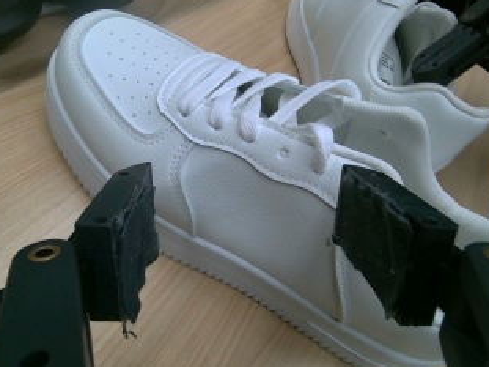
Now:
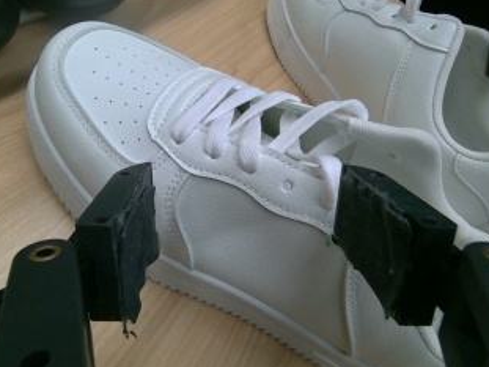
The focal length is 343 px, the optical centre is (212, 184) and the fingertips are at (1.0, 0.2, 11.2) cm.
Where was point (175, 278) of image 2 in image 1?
[178, 246]
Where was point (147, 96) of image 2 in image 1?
[157, 76]
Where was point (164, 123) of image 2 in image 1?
[172, 99]
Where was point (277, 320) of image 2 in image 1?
[274, 288]
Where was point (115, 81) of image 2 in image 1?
[128, 61]
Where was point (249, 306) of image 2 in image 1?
[247, 273]
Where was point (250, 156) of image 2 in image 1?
[250, 127]
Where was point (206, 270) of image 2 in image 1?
[207, 236]
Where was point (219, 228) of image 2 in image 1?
[220, 195]
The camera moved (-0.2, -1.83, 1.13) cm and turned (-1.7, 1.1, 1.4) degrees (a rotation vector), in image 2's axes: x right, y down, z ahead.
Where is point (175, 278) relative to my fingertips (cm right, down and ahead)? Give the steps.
In image 1: (178, 246)
Lens distortion: small
Without the rotation = (178, 246) rotated by (1.7, -1.1, -1.4) degrees = (173, 237)
Shift in y = 237 - 278 = -41 px
Pixels from centre = 237 - 184 = 53 px
Depth = (focal length * move down - pixels from centre * move ahead) / shift = (343 * (-1.83) - 53 * 1.13) / (-41) = (-627.69 - 59.89) / (-41) = -687.58 / (-41) = 16.8 cm
Right of the camera = (x - centre x) * depth / focal length = (175 - 212) * 16.8 / 343 = -1.8 cm
Down from the camera = (y - centre y) * depth / focal length = (278 - 184) * 16.8 / 343 = 4.6 cm
Offset = (right, down, depth) - fingertips = (-1.8, 4.6, 16.8) - (1.0, 0.2, 11.2) = (-2.8, 4.4, 5.6) cm
Would the fingertips close on that exact spot? no
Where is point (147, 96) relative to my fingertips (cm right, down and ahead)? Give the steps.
In image 1: (157, 76)
Lens distortion: small
Without the rotation = (157, 76) rotated by (1.7, -1.1, -1.4) degrees = (147, 66)
Shift in y = 66 - 96 = -30 px
Pixels from centre = 66 - 184 = -118 px
Depth = (focal length * move down - pixels from centre * move ahead) / shift = (343 * (-1.83) - (-118) * 1.13) / (-30) = (-627.69 - (-133.34)) / (-30) = -494.35 / (-30) = 16.5 cm
Right of the camera = (x - centre x) * depth / focal length = (147 - 212) * 16.5 / 343 = -3.1 cm
Down from the camera = (y - centre y) * depth / focal length = (96 - 184) * 16.5 / 343 = -4.2 cm
Offset = (right, down, depth) - fingertips = (-3.1, -4.2, 16.5) - (1.0, 0.2, 11.2) = (-4.1, -4.4, 5.3) cm
Would the fingertips close on that exact spot? no
